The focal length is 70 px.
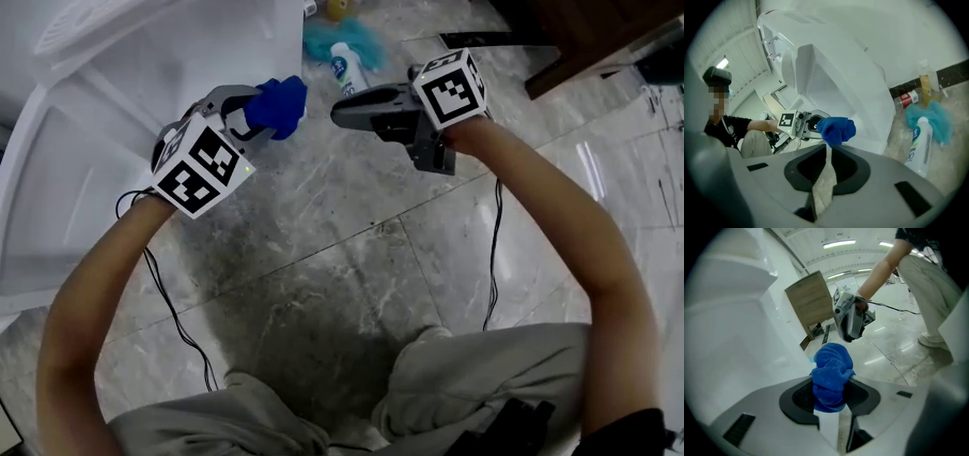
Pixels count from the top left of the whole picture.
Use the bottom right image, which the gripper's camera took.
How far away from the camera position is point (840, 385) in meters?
0.08

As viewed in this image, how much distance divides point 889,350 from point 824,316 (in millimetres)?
694

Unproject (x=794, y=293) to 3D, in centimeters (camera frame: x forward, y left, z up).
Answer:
(64.3, 38.4, 57.0)

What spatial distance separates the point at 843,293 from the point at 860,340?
0.39m

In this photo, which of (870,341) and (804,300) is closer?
(870,341)

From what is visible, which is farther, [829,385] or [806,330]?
[806,330]

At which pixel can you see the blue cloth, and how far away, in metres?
(831,376), 0.079 metres

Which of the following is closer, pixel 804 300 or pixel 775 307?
pixel 775 307

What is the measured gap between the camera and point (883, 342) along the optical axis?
347mm

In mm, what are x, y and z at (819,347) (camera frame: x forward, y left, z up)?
(652, 80, -58)

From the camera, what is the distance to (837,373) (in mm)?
82

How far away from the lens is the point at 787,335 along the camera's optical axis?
139mm

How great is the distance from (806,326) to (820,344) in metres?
0.35

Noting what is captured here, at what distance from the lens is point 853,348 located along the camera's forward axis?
0.43 metres

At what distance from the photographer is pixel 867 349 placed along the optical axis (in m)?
0.37

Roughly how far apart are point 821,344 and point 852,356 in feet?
1.27

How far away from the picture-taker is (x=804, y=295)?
660mm

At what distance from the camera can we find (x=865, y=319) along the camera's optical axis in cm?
19.9
